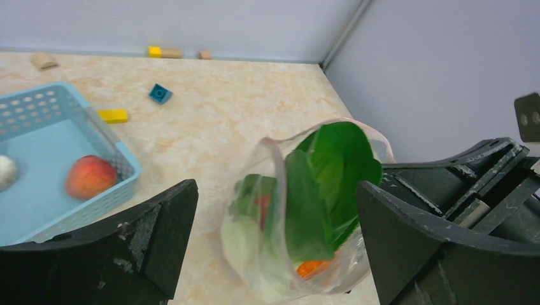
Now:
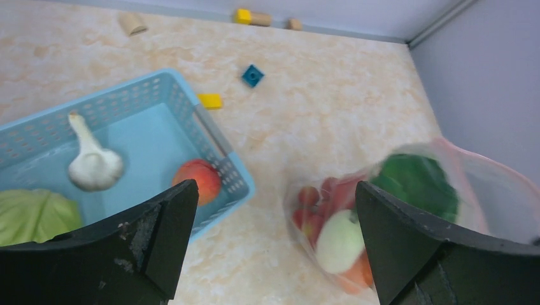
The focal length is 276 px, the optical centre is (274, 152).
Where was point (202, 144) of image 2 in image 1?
[100, 146]
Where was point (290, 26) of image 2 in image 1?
[201, 57]
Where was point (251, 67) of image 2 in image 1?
[157, 85]
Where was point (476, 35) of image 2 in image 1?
[366, 45]
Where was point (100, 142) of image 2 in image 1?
out of view
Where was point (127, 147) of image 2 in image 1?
[27, 156]
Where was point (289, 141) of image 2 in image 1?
[198, 144]
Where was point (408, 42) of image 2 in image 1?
[321, 63]
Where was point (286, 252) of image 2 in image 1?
[194, 241]
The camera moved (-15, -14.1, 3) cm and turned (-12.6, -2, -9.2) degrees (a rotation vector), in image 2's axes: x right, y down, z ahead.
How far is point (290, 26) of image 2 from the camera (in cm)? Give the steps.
In image 1: (201, 57)
Lens distortion: small
Without the rotation = (201, 57) rotated by (12.6, 2, 9.2) degrees = (226, -28)
Parallax in x = 226 - 290 = -64 px
Pixels from centre = 226 - 274 = -48 px
Depth = (focal length · move right - pixels from centre · move ahead) / parallax = (276 · (-15) - (-48) · 3) / (-64) = (-4140 - (-144)) / (-64) = -3996 / (-64) = 62.4 cm
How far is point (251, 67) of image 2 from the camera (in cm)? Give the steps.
In image 1: (157, 85)
Lens distortion: small
Without the rotation = (157, 85) rotated by (12.6, 2, 9.2) degrees = (176, -2)
Parallax in x = 176 - 251 = -75 px
Pixels from centre = 176 - 274 = -98 px
Depth = (focal length · move right - pixels from centre · move ahead) / parallax = (276 · (-15) - (-98) · 3) / (-75) = (-4140 - (-294)) / (-75) = -3846 / (-75) = 51.3 cm
